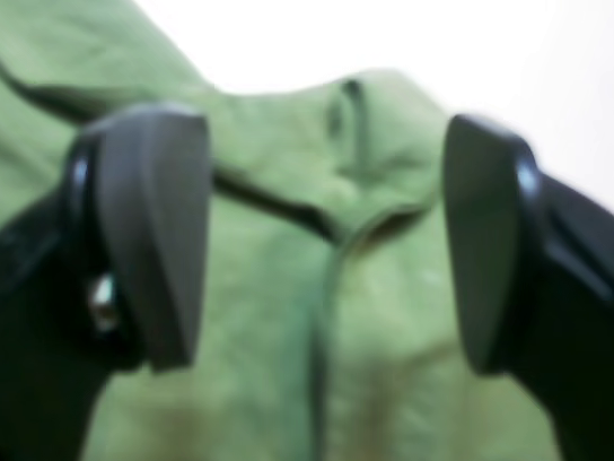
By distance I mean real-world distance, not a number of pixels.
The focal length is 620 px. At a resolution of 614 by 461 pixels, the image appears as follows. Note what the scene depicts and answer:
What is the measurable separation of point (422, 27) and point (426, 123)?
4.0cm

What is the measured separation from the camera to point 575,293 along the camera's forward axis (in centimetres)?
7.7

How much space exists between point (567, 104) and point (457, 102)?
0.161 feet

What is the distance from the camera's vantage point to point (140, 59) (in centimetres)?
20.2

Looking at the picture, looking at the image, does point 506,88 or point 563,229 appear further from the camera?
point 506,88

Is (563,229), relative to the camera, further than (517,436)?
No

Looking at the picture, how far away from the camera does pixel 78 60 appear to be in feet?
0.651

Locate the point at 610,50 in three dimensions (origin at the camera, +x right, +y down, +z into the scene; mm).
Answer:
(126, -75, 250)

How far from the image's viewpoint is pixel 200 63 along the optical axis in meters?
0.208

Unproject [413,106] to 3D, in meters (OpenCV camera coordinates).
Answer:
(0.039, -0.045, 0.220)

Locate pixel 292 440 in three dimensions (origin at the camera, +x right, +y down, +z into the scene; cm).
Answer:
(-0.4, 6.8, 20.4)

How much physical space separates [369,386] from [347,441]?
0.019 meters

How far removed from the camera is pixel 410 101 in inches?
8.68

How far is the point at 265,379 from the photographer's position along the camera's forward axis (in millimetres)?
205

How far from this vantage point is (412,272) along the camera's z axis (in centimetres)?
21.8

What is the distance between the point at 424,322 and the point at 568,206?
136 millimetres

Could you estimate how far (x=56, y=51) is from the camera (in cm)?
19.7

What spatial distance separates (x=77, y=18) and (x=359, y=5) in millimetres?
98

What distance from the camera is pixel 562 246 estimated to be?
0.263 feet

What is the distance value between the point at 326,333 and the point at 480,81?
0.112 m

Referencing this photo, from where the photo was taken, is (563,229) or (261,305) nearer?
(563,229)
